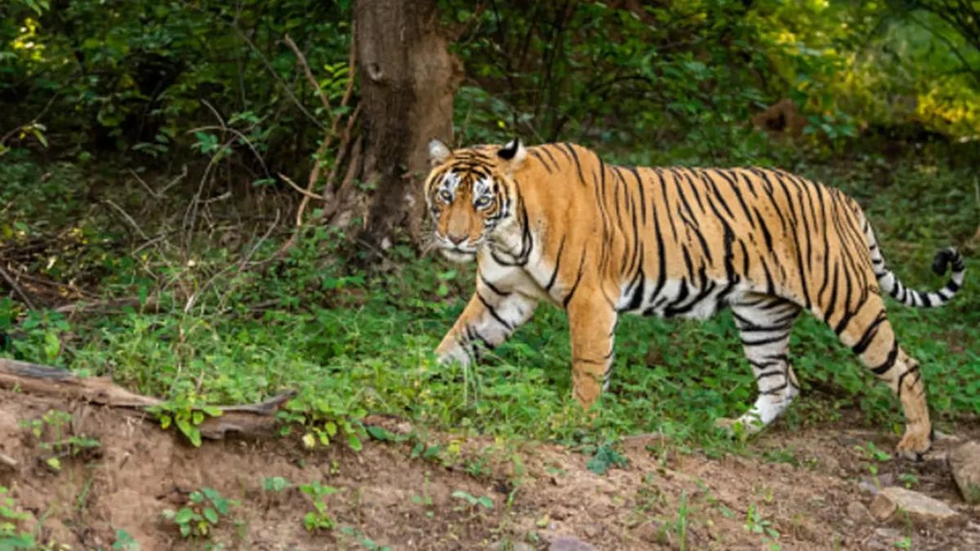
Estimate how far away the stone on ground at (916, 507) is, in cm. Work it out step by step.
Endpoints: (870, 507), (961, 515)
True size ≈ 37.3 cm
Apparent size = sqrt((961 - 870)^2 + (515 - 507)^2) = 91 px
Focal length ≈ 2710 px
Depth = focal length * true size / apparent size = 2710 * 37.3 / 91 = 1110.8 cm
